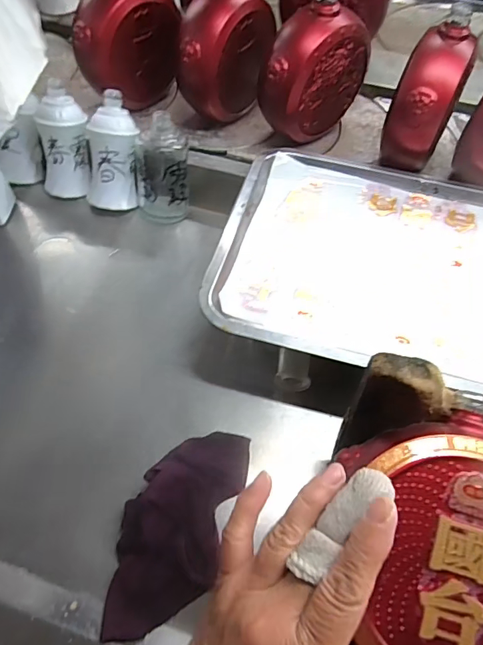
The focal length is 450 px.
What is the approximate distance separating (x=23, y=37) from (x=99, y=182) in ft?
0.515

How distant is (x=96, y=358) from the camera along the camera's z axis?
0.670m

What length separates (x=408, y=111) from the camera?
0.459 meters

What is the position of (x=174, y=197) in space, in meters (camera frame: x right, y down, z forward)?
(-0.075, -0.140, 0.509)

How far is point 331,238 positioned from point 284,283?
8.0cm

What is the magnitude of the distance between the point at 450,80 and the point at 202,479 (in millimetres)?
441

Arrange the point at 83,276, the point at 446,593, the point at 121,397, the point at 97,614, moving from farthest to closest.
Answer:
the point at 121,397 → the point at 83,276 → the point at 97,614 → the point at 446,593

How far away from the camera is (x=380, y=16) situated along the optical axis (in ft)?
1.902

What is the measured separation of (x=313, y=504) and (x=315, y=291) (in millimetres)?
219

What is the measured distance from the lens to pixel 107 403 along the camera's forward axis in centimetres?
68.7

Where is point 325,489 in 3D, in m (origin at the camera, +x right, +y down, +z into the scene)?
(0.045, 0.089, 0.239)

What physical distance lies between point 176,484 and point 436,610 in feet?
0.591

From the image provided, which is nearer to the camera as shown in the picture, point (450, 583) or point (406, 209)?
point (450, 583)

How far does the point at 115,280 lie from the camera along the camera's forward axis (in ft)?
2.074

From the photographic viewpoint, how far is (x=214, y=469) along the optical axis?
35.3 centimetres

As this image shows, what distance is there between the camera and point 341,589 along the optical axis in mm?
200

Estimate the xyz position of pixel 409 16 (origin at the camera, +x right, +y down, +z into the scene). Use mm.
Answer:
(274, -499, 740)

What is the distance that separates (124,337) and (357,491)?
49.8 cm

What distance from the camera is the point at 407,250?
1.491ft

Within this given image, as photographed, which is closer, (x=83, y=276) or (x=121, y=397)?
(x=83, y=276)

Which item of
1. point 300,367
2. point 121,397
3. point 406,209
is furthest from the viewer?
point 121,397

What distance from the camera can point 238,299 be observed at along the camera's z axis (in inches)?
15.67

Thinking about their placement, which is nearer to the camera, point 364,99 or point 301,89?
point 301,89
